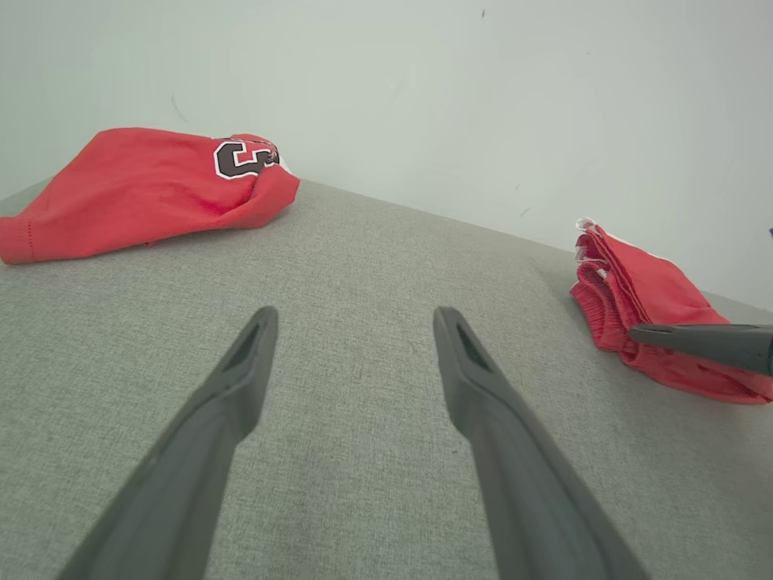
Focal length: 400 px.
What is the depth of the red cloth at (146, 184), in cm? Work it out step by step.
Real span ~ 18.7 cm
Edges: (30, 204), (278, 162)
Apparent span = sqrt((278 - 30)**2 + (204 - 162)**2) = 252 px
Distance from the camera = focal length * real span / apparent span = 400 * 18.7 / 252 = 29.7 cm
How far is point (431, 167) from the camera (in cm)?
60.1
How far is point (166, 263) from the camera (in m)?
0.268
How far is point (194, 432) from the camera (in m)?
0.068
